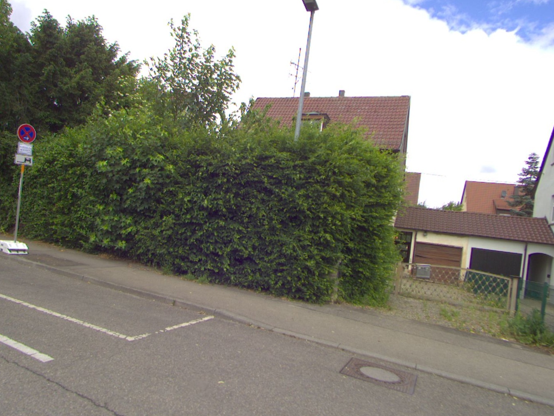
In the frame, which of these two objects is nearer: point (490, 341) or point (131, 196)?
point (490, 341)

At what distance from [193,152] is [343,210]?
11.4 ft

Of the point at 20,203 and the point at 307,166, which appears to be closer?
the point at 307,166

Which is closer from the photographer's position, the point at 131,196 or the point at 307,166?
the point at 307,166

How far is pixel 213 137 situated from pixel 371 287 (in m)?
4.83

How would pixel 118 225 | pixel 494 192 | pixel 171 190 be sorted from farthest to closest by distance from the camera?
pixel 494 192 > pixel 118 225 > pixel 171 190

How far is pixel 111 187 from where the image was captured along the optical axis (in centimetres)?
950

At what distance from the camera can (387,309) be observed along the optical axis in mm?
8979

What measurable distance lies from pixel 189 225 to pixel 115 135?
10.8 ft

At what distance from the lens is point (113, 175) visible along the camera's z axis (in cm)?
943

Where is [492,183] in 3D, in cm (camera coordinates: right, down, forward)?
(2935, -316, 5923)

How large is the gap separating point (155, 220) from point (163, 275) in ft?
4.26

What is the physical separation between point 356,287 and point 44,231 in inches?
352

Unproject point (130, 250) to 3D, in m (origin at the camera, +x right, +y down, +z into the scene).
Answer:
(-3.74, 1.05, 9.94)

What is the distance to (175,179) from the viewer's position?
8939mm

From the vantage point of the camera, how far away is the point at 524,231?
944 inches

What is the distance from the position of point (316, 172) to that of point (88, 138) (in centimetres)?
751

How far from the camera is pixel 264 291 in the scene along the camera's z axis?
28.5 ft

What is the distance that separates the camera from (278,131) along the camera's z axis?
8.68m

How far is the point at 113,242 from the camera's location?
32.5 ft

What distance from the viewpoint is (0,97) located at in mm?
11600

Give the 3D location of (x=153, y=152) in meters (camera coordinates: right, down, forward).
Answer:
(-2.95, -1.26, 9.37)

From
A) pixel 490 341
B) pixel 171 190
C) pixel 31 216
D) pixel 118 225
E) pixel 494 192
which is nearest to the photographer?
pixel 490 341
